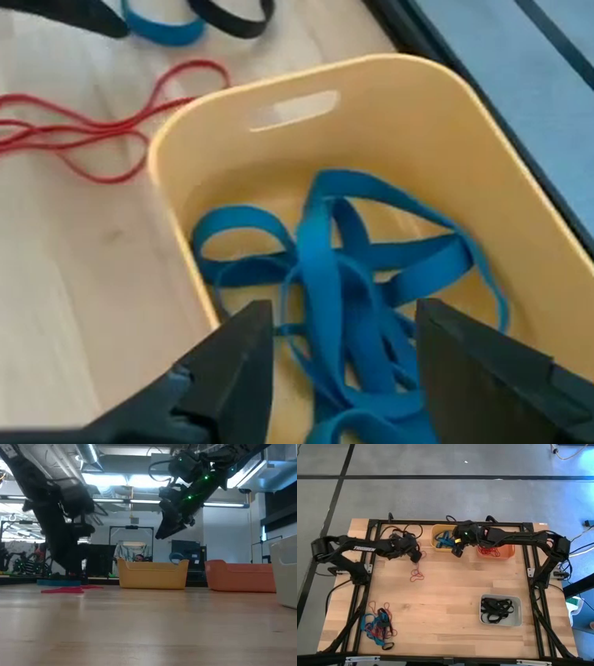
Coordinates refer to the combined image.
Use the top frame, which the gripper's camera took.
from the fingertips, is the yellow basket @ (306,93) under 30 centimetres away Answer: yes
